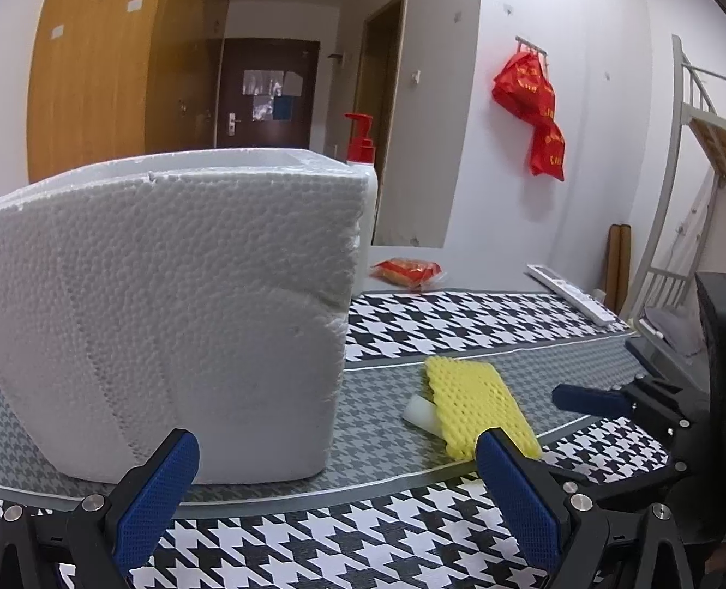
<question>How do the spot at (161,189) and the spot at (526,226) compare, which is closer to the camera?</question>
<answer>spot at (161,189)</answer>
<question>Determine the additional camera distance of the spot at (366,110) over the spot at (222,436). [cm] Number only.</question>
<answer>232.4</answer>
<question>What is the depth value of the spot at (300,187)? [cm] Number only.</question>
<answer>9.5</answer>
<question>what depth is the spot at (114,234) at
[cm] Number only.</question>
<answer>8.1</answer>
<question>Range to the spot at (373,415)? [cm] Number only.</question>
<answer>22.3</answer>
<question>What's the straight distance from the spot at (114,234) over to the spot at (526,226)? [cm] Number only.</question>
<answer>176.6</answer>
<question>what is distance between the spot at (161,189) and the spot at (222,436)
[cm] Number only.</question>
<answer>10.8</answer>
